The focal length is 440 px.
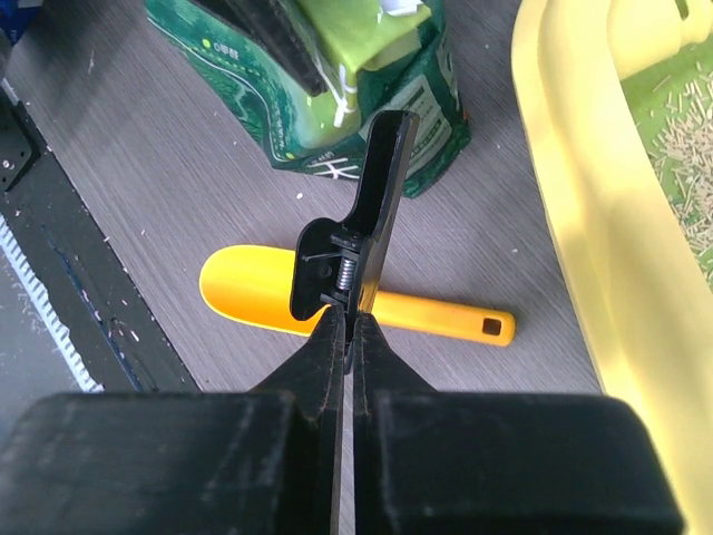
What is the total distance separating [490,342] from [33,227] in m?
0.485

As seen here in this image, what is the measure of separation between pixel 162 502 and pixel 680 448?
21.8 cm

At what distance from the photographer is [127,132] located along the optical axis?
42.4 cm

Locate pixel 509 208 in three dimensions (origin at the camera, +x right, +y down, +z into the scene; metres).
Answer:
(0.106, -0.040, 0.303)

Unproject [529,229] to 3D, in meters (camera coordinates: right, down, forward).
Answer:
(0.118, -0.026, 0.299)

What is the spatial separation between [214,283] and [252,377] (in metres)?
0.098

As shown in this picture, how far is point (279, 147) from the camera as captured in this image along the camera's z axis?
236 millimetres

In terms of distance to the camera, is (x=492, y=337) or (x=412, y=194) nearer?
(x=492, y=337)

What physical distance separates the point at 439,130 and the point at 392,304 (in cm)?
11.6

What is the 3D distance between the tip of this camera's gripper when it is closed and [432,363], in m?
0.193

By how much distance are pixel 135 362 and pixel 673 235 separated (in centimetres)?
44.3

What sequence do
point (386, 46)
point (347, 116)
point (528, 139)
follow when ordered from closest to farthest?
1. point (386, 46)
2. point (347, 116)
3. point (528, 139)

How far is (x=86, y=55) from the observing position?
1.448ft

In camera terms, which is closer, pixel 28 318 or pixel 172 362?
pixel 172 362

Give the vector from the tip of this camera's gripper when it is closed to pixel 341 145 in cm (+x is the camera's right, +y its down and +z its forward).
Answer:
(-0.5, -7.8, 6.7)

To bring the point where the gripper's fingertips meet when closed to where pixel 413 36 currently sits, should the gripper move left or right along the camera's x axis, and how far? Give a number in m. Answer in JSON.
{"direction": "right", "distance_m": 0.023}

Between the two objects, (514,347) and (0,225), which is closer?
(514,347)

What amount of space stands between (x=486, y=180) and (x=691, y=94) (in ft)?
0.418

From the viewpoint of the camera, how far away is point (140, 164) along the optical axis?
0.419 meters

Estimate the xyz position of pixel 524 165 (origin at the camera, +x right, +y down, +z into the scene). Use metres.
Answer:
(0.114, -0.070, 0.299)

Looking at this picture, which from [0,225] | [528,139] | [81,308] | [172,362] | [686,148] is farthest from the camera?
[0,225]

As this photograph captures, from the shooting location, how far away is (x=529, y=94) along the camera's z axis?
0.708 feet

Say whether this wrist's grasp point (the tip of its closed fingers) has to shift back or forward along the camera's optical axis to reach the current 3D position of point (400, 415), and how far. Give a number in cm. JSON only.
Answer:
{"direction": "back", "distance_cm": 11.4}

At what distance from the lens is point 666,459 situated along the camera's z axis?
0.644ft

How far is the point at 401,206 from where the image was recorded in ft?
1.083

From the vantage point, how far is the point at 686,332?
15.1cm

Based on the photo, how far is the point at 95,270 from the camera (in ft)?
1.453
